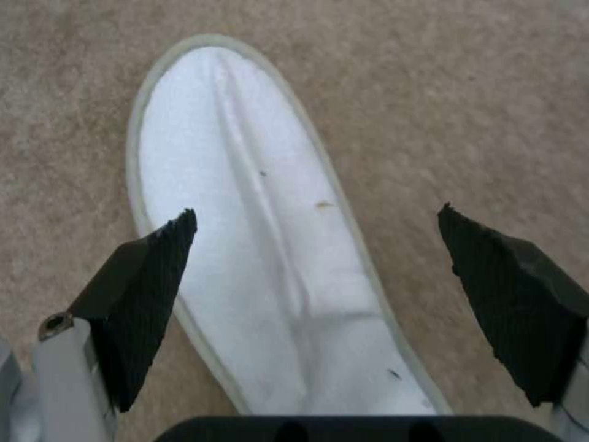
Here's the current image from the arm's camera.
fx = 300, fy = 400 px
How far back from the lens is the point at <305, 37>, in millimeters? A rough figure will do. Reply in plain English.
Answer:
The distance from the camera to the point at <305, 37> is 207 millimeters.
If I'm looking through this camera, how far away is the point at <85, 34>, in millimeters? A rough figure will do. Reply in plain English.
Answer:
From where the picture was taken, the point at <85, 34> is about 184 millimeters away.
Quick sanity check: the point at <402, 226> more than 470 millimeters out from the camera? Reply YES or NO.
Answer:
NO
